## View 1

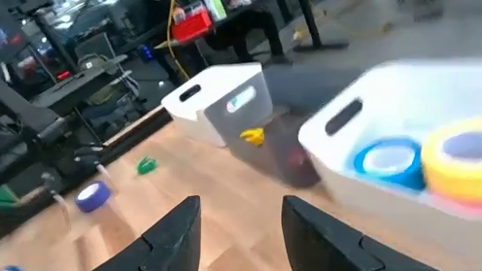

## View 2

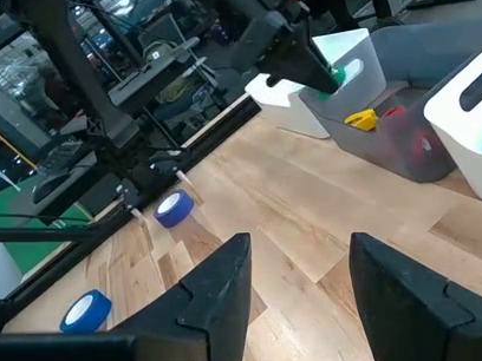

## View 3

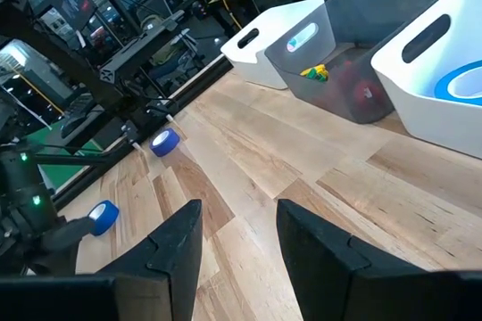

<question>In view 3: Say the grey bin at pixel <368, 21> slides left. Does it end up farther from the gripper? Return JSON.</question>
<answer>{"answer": false}</answer>
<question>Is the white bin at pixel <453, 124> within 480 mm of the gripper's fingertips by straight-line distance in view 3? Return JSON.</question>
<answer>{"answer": true}</answer>
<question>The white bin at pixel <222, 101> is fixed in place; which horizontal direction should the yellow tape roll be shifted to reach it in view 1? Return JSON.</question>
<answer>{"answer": "left"}</answer>
